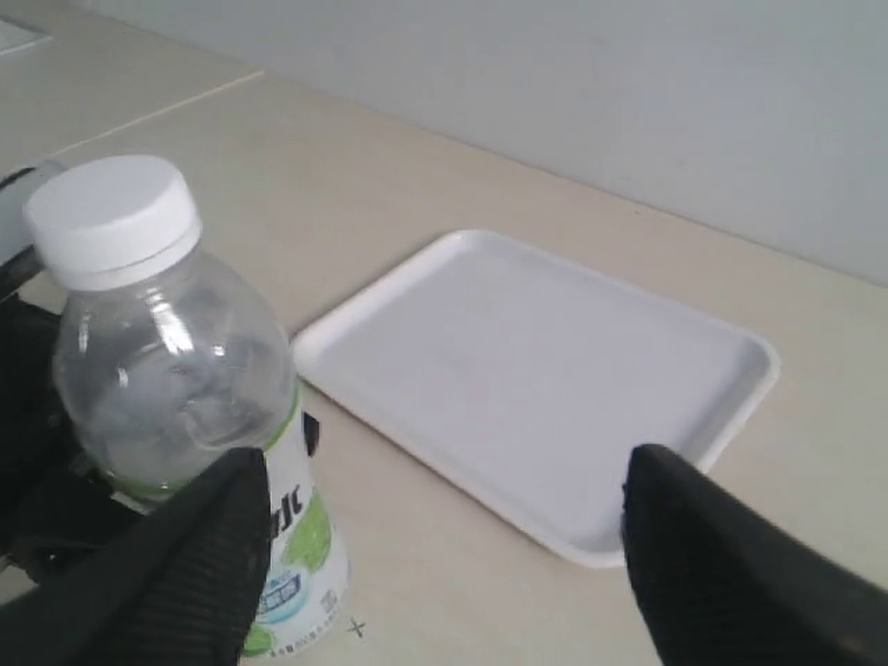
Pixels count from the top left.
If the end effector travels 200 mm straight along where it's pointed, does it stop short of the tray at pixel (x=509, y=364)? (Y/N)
Y
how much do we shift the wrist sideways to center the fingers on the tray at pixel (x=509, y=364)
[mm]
right 45
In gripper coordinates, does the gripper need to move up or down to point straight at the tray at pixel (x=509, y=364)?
down
